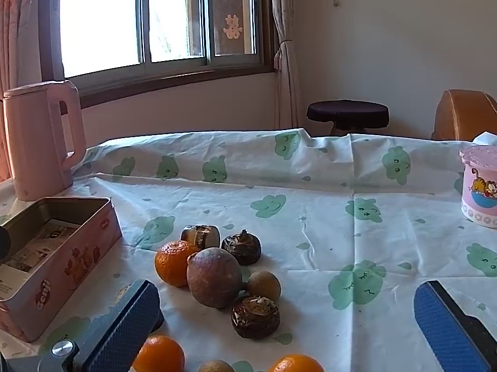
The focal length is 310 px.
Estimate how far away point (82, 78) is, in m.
1.111
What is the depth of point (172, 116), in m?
1.600
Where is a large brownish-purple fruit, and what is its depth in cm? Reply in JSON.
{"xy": [215, 277], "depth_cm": 22.1}
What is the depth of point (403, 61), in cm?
216.2
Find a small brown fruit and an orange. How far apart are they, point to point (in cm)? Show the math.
Small brown fruit: pixel (265, 285), depth: about 24.0 cm
Orange: pixel (177, 262), depth: about 25.2 cm
Offset in the image plane: about 7.9 cm
Depth offset = 25.2 - 24.0 = 1.2 cm
Total distance = sqrt(offset in the image plane^2 + depth offset^2) = sqrt(7.9^2 + 1.2^2) = 8.0 cm
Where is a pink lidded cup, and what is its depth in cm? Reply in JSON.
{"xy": [493, 195], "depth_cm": 31.2}
